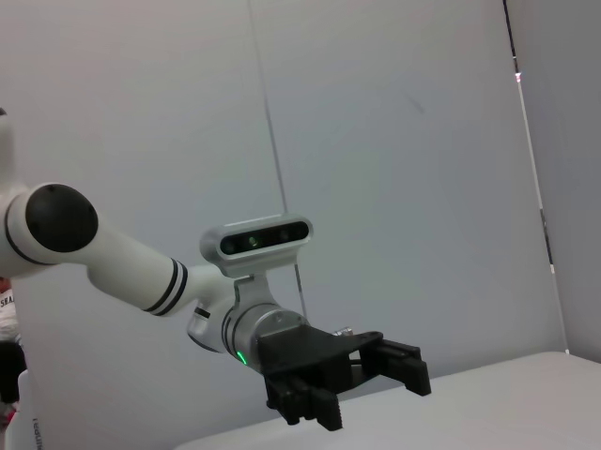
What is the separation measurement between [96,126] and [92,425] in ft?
1.446

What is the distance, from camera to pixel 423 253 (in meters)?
0.919

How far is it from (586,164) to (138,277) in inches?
24.68

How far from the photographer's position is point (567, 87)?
0.806 m

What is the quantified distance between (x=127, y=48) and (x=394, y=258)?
1.699 ft

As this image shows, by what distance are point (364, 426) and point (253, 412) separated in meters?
0.197

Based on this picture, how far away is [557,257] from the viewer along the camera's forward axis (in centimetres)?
92.0

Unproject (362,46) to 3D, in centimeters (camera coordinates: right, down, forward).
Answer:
(8.7, -28.4, 89.9)

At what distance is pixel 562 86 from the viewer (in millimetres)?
819

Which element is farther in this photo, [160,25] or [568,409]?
[160,25]

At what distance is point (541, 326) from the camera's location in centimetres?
94.7

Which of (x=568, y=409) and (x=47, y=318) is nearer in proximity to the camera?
(x=568, y=409)

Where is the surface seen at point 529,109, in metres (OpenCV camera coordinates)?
(0.356, -0.188, 0.919)

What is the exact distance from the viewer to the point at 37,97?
830mm

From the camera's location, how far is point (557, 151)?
2.828 ft

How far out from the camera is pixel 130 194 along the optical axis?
0.849 m

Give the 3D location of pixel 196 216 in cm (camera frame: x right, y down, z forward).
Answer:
(-16.7, -1.6, 86.4)

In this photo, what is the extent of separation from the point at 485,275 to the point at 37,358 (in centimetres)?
70.0

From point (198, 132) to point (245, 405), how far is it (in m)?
0.423

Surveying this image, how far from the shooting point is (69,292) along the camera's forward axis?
0.838 m

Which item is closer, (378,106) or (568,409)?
(568,409)
